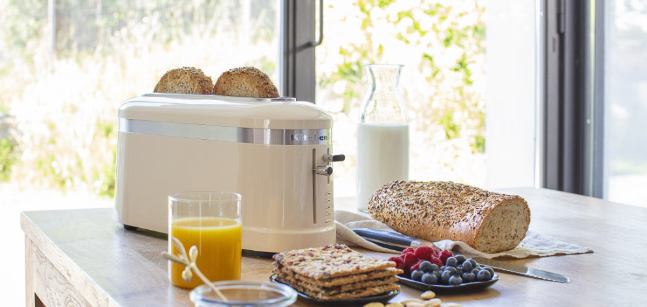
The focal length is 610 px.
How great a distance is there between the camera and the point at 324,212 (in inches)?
44.6

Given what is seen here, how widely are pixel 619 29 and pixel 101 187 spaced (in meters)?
2.55

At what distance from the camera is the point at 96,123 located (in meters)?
2.60

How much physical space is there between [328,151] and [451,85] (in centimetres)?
345

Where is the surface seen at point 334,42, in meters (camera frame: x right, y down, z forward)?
(0.07, -0.72, 3.99)

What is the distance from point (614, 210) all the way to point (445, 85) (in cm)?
283

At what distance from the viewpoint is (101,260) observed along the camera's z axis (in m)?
1.08

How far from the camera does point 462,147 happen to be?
4484mm

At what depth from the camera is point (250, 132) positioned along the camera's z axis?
1.10m

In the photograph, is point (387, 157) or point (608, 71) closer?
point (387, 157)

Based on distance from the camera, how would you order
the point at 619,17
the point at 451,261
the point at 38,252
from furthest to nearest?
the point at 619,17, the point at 38,252, the point at 451,261

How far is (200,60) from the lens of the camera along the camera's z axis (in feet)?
8.83

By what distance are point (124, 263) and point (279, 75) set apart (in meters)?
1.56

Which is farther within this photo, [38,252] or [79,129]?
[79,129]

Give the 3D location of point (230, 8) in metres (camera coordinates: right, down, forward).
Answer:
(-0.41, -0.64, 2.71)

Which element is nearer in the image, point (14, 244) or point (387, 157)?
point (387, 157)

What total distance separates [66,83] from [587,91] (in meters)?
2.49

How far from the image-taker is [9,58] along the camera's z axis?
2.44 m

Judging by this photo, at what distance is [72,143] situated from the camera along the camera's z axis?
2586 mm

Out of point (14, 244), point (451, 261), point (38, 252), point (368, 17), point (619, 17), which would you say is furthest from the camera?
point (368, 17)

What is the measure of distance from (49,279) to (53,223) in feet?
0.57

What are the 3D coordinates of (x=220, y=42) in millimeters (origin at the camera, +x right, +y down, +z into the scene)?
(-451, -486, 2701)

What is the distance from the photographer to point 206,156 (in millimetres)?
1158
